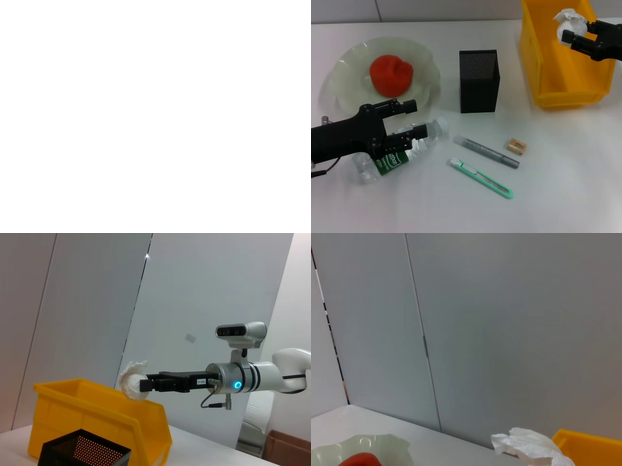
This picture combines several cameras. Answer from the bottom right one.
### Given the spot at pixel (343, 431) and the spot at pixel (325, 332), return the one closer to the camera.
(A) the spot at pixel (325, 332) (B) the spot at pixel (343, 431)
(B)

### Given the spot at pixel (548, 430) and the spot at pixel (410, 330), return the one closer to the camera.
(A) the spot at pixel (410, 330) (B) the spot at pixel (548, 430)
(B)

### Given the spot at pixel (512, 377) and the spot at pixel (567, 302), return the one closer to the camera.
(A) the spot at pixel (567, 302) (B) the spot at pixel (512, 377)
(A)

